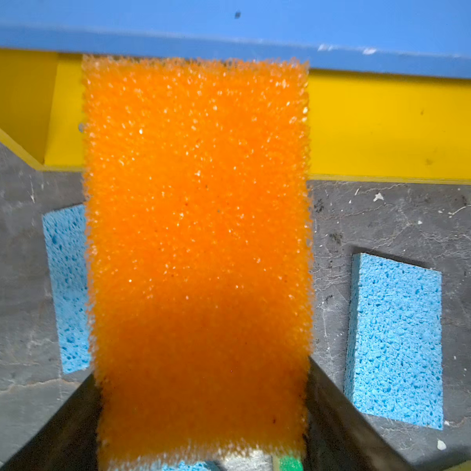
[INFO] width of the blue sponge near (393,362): 0.077 m
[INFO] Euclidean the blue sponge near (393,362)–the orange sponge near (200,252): 0.231 m
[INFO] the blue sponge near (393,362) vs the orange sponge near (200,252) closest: the orange sponge
